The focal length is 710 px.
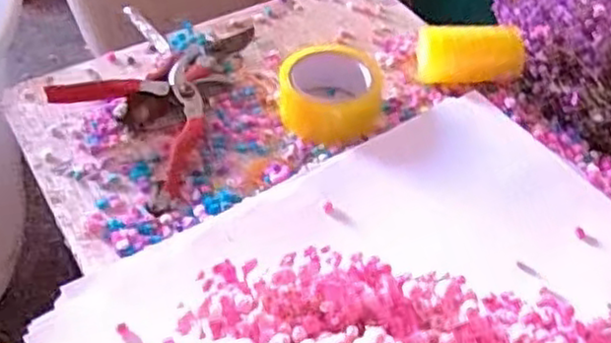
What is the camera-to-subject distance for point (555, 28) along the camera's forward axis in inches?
28.75

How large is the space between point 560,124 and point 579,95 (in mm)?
36

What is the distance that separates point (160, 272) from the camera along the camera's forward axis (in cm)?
56.2

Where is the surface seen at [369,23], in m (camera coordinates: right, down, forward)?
(0.078, -0.182, 0.860)

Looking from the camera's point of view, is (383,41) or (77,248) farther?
(383,41)

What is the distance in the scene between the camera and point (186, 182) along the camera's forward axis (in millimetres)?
668

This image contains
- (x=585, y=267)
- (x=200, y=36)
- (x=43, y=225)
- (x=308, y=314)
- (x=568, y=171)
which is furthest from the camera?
(x=43, y=225)

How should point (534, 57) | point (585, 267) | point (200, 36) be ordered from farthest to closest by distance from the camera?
1. point (200, 36)
2. point (534, 57)
3. point (585, 267)

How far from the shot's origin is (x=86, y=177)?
0.680 metres

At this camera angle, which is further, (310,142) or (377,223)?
(310,142)

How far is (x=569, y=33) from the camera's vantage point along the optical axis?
0.722 metres

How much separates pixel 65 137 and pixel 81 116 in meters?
0.029

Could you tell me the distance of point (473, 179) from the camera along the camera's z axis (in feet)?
2.169

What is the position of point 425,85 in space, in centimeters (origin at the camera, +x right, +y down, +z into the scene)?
(13.2, -9.5, 77.5)

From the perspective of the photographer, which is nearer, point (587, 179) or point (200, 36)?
point (587, 179)

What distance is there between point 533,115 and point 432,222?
18.9 centimetres

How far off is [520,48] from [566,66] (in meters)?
0.050

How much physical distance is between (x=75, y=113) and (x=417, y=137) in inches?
13.59

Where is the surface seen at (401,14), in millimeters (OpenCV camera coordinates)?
(120, -197, 879)

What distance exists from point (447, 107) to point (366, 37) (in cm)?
15.8

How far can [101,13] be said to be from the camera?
1.270 meters

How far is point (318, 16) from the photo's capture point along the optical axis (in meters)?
0.877

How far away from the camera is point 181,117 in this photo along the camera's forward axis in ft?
2.366
